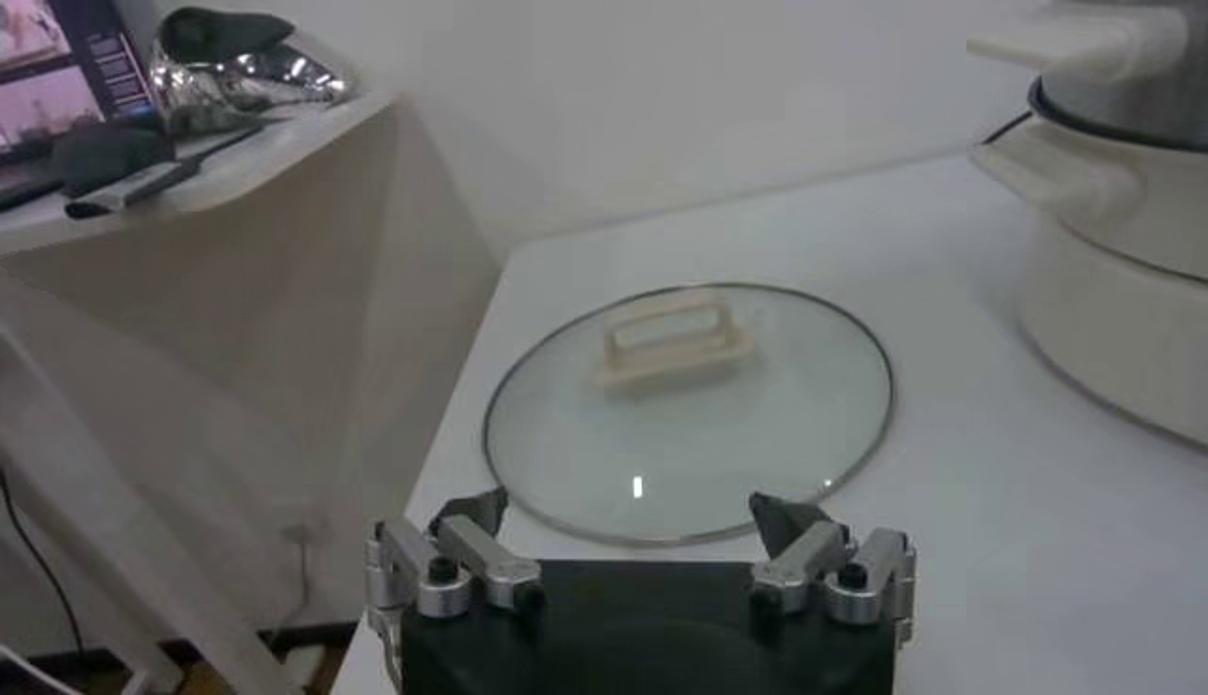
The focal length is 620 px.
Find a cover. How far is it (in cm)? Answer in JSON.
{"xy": [689, 408], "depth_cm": 42.0}
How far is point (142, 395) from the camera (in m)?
0.912
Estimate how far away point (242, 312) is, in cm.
82.9
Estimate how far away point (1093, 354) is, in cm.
32.7
